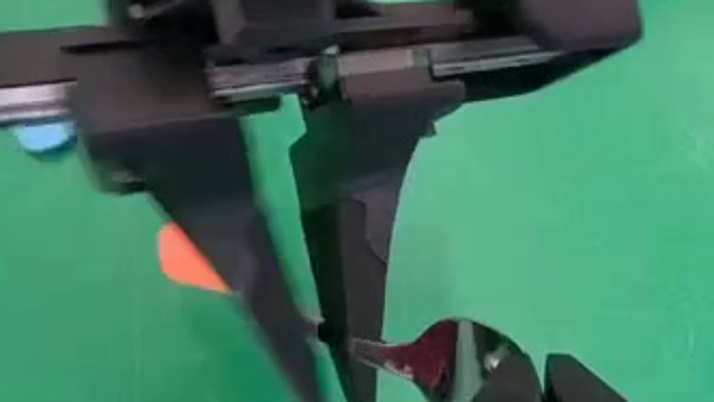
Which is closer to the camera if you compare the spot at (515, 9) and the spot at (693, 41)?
spot at (515, 9)
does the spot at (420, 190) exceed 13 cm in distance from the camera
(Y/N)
Y
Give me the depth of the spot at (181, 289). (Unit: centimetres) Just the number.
27.3
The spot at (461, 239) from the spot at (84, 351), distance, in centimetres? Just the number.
14.6
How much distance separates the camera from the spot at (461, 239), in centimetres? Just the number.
29.0
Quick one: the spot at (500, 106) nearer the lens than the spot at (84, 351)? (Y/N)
N
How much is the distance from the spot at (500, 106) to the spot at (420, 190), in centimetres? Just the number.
6.5
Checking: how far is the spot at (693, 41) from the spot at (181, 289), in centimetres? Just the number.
29.2
